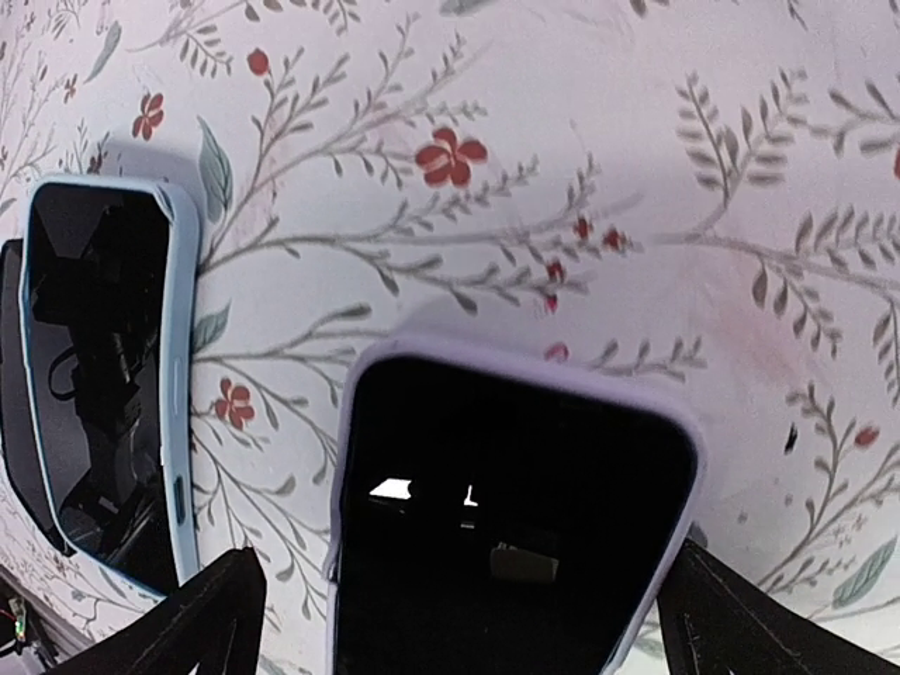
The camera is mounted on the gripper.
To face the phone at x=110, y=242 head-on, the arm should shift in its camera frame up.
With respect to the gripper tips, the lateral displacement of the phone at x=110, y=242 is 99 mm to the left.
Along the gripper's pointing direction, the phone at x=110, y=242 lies ahead of the fingertips by 50 mm.
